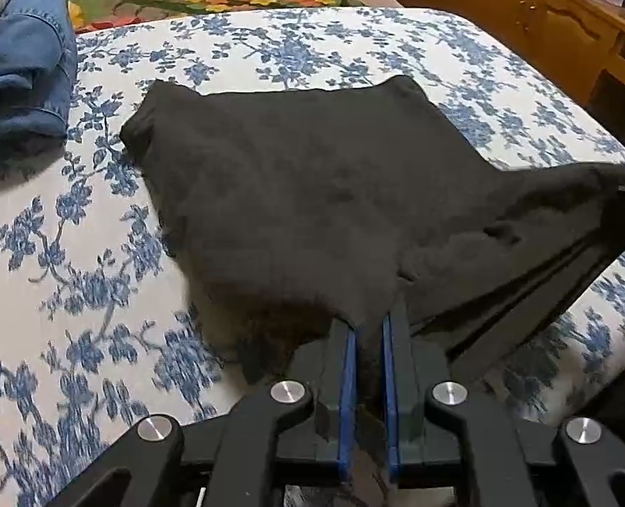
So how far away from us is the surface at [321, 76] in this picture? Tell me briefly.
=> Looks like 13.7 inches.
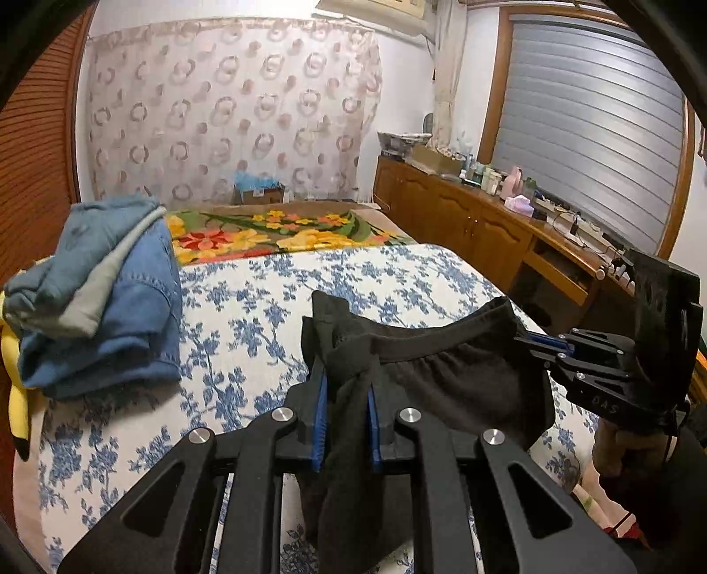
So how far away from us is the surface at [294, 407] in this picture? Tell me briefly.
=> Looks like 3.2 inches.
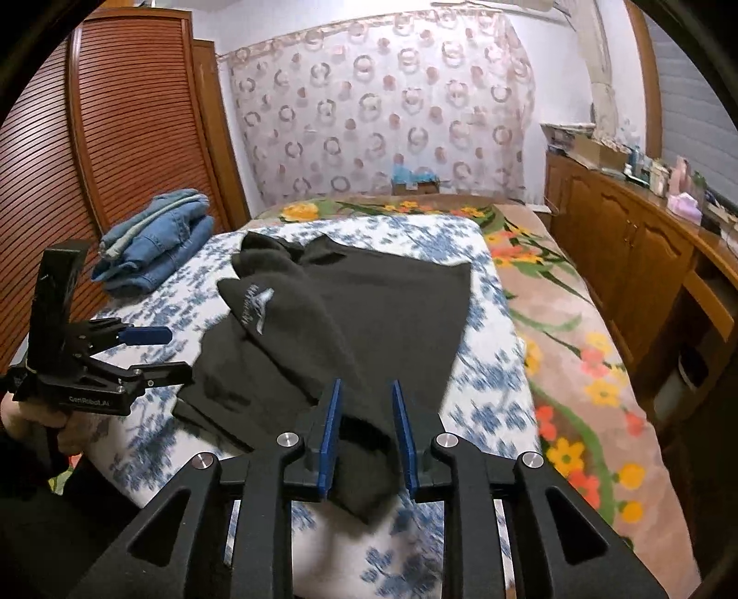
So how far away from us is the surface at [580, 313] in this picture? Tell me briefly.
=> Looks like 23.0 inches.
